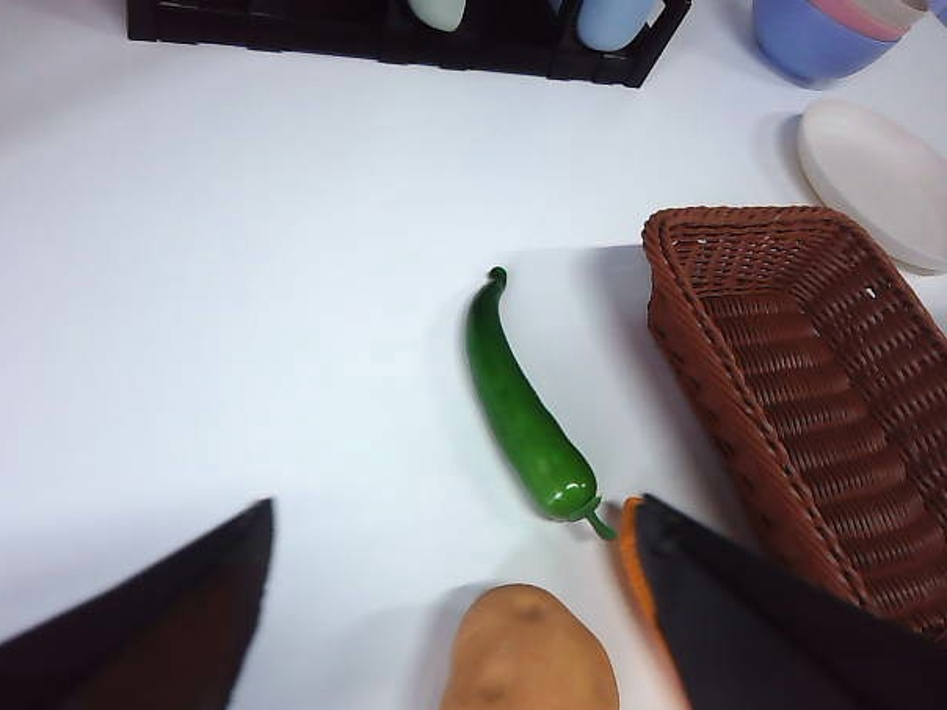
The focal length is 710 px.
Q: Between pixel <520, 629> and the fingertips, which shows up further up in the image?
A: the fingertips
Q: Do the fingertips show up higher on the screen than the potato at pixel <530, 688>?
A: yes
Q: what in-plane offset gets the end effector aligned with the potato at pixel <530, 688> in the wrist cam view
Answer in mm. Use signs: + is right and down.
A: (25, 114)
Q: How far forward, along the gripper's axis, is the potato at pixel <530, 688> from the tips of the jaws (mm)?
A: 77
